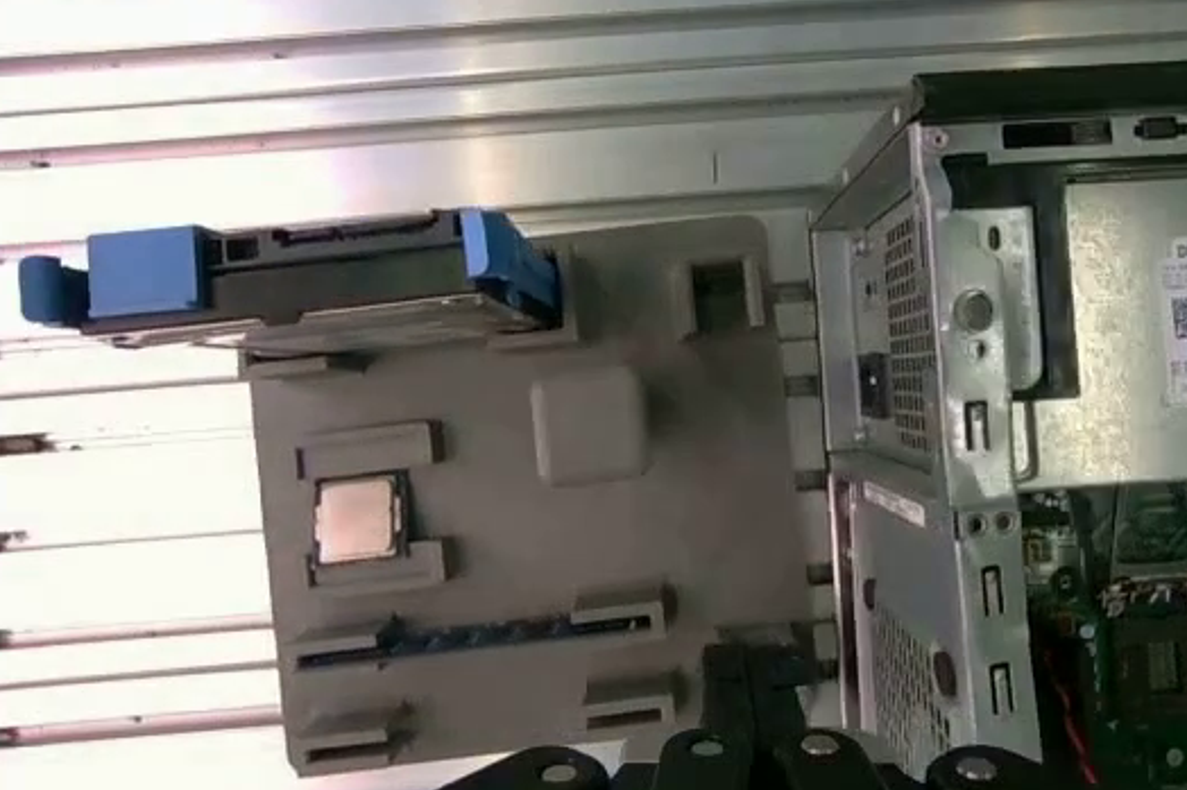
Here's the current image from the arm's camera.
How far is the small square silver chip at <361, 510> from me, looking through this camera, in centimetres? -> ~35.7 centimetres
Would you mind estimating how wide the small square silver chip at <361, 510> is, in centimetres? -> ~3.4 centimetres
